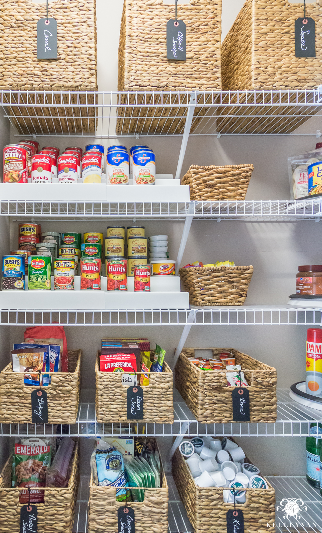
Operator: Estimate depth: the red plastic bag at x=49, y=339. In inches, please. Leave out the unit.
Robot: 53.2
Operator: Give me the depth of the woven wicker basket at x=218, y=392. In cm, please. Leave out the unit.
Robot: 123.3
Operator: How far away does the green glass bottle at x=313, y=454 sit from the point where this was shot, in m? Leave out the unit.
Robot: 1.411
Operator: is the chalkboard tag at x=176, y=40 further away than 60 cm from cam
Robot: Yes.
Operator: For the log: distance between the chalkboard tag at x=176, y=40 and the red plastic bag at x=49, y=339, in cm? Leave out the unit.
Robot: 99.0
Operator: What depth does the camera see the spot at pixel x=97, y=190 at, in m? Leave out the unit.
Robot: 1.268
